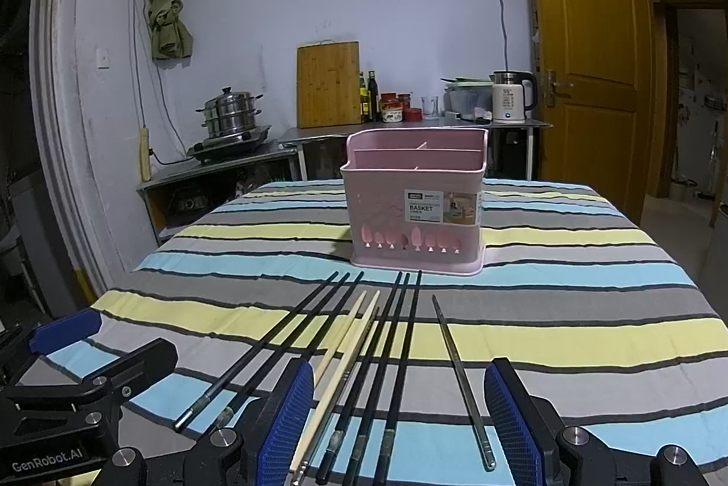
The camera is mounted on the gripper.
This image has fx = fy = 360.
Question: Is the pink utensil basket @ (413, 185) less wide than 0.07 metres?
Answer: No.

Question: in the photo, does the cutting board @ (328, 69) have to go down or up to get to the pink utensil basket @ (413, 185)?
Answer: Down.

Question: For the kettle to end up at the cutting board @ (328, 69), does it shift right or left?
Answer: Left.

